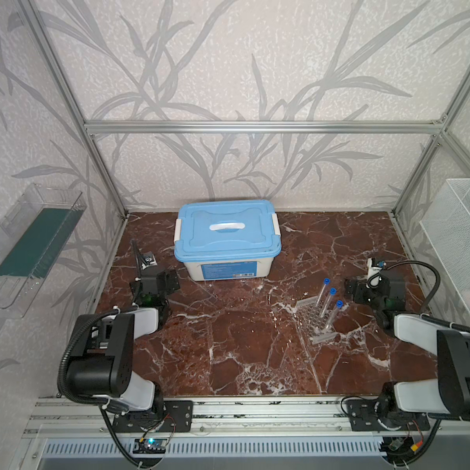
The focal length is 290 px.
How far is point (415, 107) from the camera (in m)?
0.943
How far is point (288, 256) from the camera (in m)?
1.094
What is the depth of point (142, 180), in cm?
115.8
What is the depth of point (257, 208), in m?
0.999
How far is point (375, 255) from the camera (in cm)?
109.9
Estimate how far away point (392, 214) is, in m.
1.266
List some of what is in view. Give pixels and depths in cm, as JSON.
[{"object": "clear acrylic test tube rack", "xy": [321, 329], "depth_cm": 90.0}]
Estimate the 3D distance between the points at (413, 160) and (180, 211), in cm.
89.3
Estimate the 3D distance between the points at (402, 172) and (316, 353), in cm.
77.9
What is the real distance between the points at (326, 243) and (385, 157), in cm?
39.4
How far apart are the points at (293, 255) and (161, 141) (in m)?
0.636
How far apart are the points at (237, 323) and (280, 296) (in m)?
0.174
